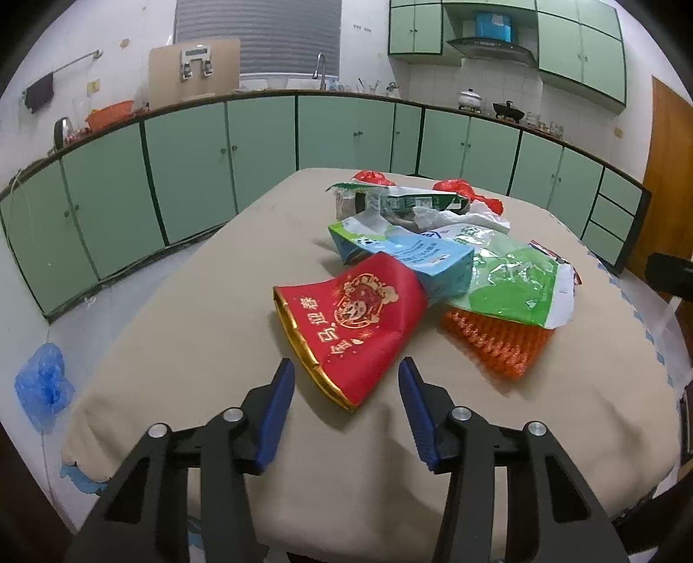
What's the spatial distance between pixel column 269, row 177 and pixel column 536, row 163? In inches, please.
About 74.8 inches, straight-line.
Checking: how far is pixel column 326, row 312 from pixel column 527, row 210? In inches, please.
Best guess: 18.8 inches.
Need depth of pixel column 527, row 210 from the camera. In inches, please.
About 16.2 inches from the camera.
